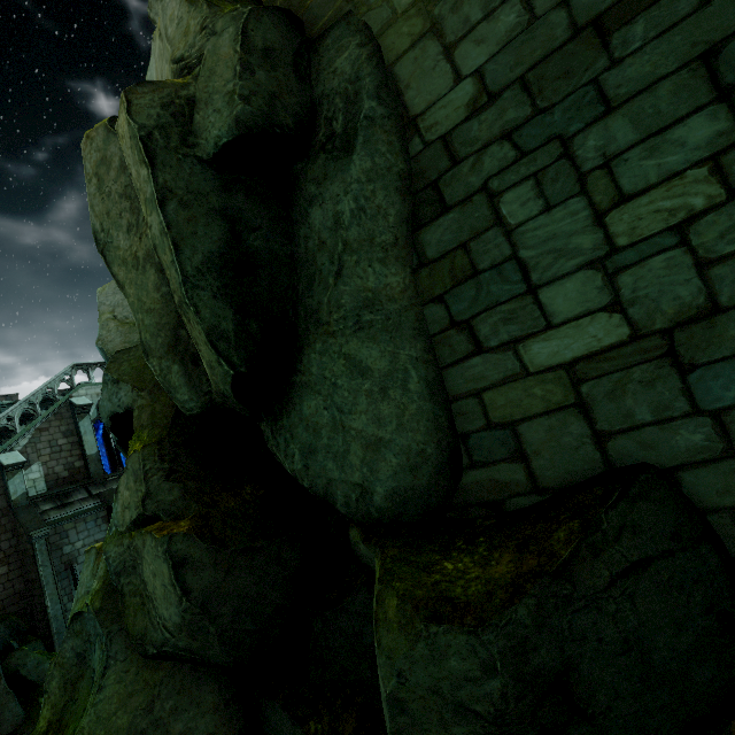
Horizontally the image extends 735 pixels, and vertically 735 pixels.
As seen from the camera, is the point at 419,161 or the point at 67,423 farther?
the point at 67,423

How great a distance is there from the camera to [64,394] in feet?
65.1

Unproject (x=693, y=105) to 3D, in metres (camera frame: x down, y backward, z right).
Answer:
(-2.40, -3.37, 2.98)

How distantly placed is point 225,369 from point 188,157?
2969mm

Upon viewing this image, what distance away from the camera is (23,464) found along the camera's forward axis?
16.8m

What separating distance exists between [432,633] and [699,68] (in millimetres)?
5583

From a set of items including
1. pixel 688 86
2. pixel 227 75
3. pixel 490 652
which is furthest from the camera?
pixel 227 75

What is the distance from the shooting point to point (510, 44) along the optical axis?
4086 millimetres

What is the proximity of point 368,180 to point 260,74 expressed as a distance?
2.14 m

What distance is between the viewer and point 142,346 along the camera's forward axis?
20.2ft

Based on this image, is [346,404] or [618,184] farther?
[346,404]

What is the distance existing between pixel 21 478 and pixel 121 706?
16103 millimetres

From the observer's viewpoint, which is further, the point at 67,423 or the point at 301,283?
the point at 67,423

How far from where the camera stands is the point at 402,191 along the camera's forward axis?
479 centimetres

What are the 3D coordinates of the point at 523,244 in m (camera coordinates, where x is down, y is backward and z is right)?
(-1.39, -4.15, 1.76)

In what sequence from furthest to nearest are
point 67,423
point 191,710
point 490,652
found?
point 67,423 → point 191,710 → point 490,652

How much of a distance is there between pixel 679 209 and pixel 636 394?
1791 mm

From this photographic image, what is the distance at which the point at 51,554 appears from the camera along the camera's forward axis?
15.9 m

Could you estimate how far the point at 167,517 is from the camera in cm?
642

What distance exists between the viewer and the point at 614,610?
3186 millimetres

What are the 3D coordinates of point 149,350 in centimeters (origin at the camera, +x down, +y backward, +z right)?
(-28, -611, -362)

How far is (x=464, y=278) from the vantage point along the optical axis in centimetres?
450

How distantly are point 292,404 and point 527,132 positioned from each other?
4470mm
